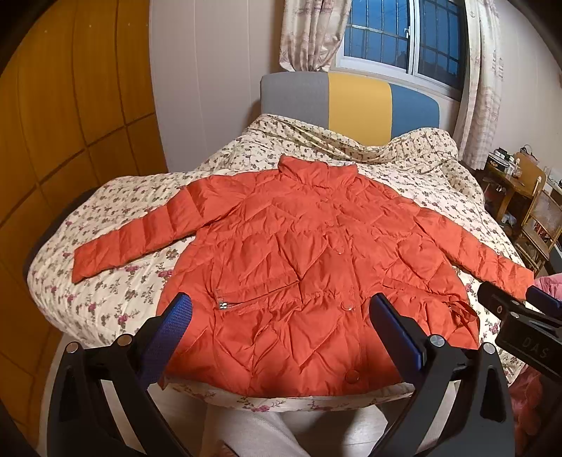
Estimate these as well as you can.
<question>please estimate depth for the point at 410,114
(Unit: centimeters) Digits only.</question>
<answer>98.9</answer>
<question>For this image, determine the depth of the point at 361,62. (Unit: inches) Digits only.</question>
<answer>42.8</answer>
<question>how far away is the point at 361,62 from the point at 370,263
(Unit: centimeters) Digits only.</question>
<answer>155.7</answer>
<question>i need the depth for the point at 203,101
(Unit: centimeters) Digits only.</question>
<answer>133.5</answer>
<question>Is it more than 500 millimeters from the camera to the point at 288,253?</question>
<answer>No.</answer>
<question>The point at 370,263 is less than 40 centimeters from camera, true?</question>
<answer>Yes.</answer>
